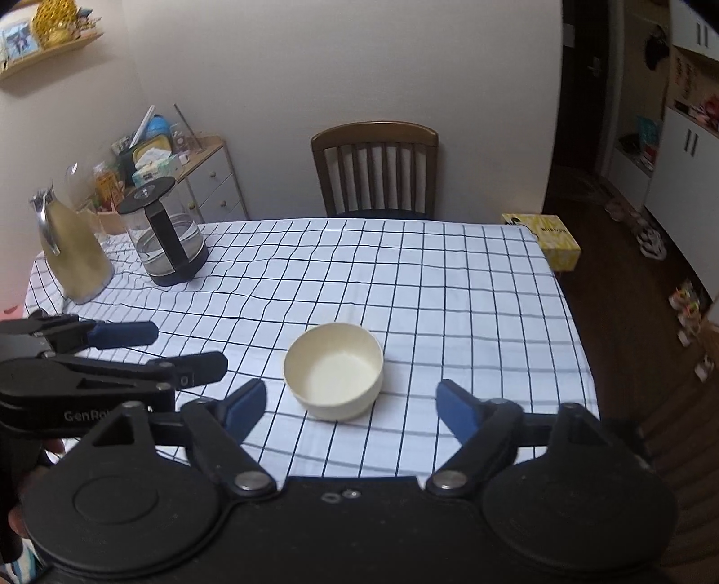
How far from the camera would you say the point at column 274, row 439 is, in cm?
36.3
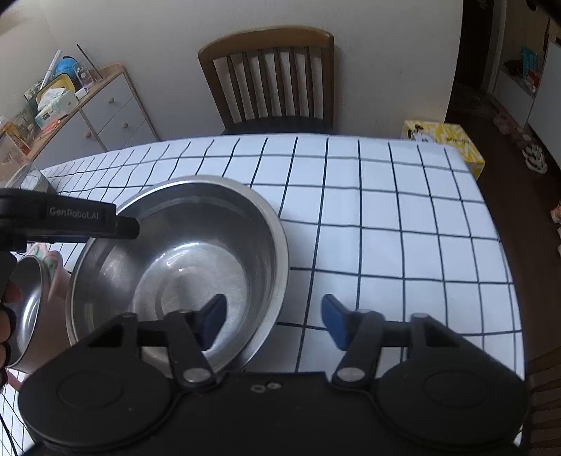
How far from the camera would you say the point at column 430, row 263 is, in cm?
20.0
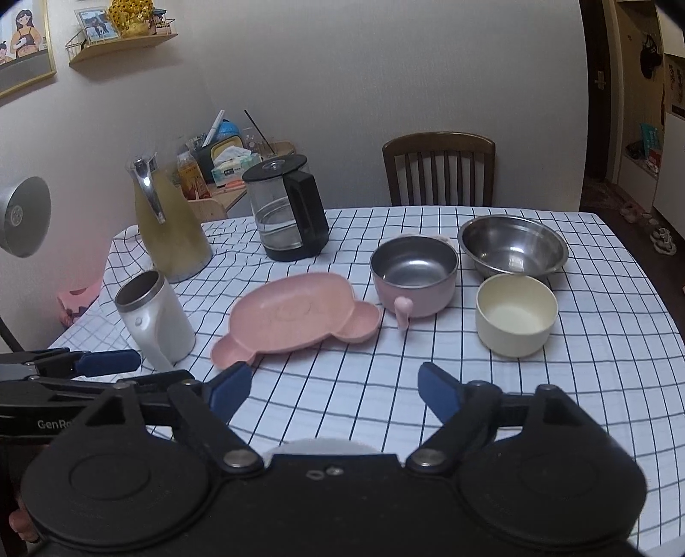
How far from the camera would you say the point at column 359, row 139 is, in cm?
121.3
